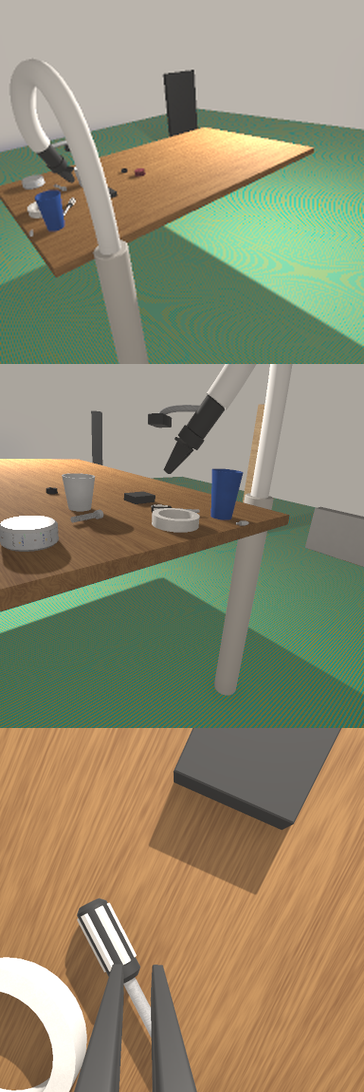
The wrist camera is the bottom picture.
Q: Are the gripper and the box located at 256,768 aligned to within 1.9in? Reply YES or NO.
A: NO
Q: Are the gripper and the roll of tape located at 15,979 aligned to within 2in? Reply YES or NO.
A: NO
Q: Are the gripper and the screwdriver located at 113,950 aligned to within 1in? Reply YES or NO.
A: NO
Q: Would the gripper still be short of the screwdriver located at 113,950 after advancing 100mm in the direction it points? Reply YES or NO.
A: NO
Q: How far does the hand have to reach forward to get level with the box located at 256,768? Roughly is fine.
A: around 11cm
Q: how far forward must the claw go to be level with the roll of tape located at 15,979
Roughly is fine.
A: around 6cm
